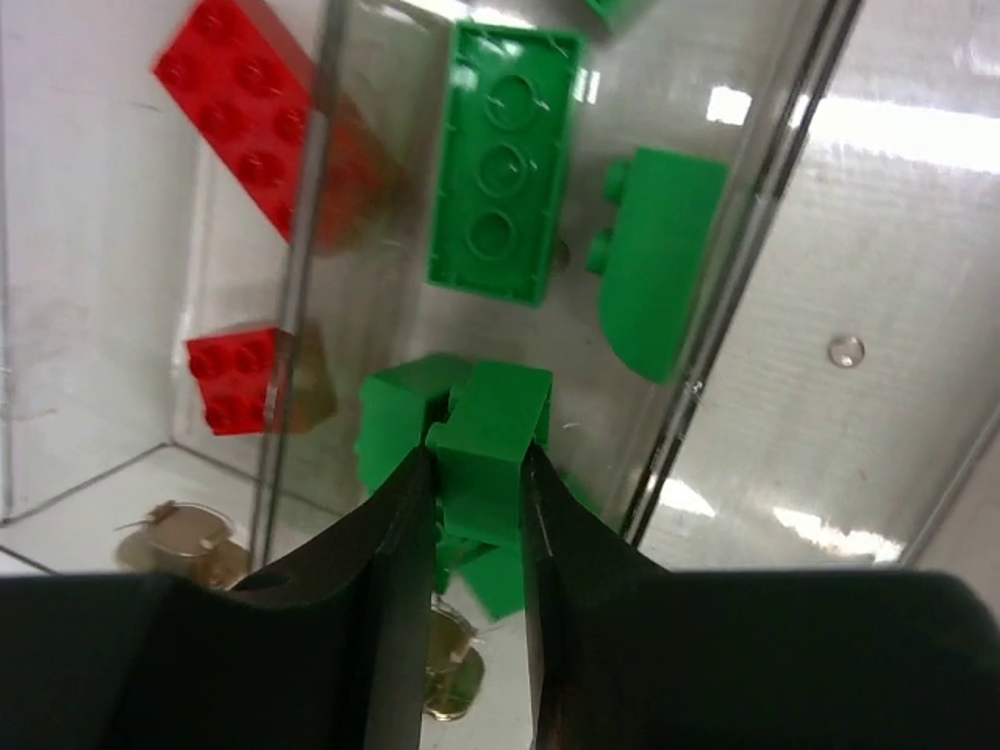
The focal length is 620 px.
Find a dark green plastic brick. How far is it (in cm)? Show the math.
Location: (508, 108)
Endpoints: (490, 296), (520, 29)
Span in the image = √((520 - 490)² + (296 - 29)²) = 269 px
True span ≈ 6.2 cm
Depth = focal length × true span / span in the image = 620 × 6.2 / 269 = 14.3 cm
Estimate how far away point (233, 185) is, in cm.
19.0
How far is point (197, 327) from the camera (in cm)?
21.0
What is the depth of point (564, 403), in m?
0.182
